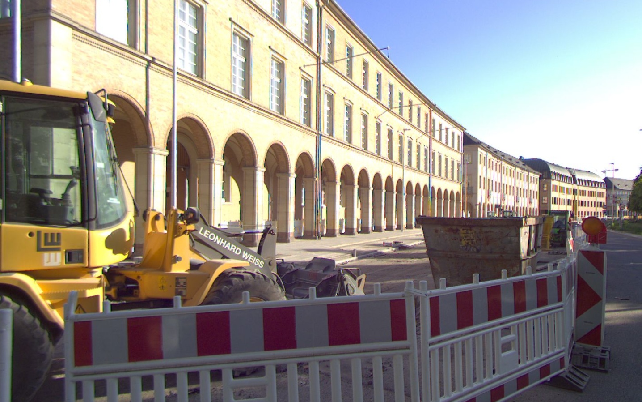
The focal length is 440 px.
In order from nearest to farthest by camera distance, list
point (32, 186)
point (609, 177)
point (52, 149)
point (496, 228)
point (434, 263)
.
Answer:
1. point (32, 186)
2. point (52, 149)
3. point (496, 228)
4. point (434, 263)
5. point (609, 177)

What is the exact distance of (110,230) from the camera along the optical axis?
431cm

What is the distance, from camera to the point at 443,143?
56358mm

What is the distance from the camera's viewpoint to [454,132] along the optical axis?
204ft

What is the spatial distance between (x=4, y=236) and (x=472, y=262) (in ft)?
22.4

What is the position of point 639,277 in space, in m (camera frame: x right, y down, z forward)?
(7.94, 1.84, 10.52)

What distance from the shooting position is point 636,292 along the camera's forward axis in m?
8.60

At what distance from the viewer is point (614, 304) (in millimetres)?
7454

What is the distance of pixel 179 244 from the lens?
4730 mm

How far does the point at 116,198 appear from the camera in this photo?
15.5ft

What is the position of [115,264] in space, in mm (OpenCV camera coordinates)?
(-2200, 657, 4841)

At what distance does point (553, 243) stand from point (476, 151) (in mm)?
57355

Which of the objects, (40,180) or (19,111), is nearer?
(40,180)

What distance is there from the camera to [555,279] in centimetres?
410

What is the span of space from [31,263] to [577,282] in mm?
5457

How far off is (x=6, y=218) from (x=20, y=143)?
0.63 metres

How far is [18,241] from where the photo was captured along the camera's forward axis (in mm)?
3863

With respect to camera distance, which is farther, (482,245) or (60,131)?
(482,245)

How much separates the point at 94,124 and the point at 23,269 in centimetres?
139

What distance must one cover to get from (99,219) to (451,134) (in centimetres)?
6002

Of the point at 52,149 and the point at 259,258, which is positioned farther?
the point at 259,258

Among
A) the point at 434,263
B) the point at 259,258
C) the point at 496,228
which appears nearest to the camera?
the point at 259,258

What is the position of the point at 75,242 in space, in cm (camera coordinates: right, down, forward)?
(-218, 36, 404)
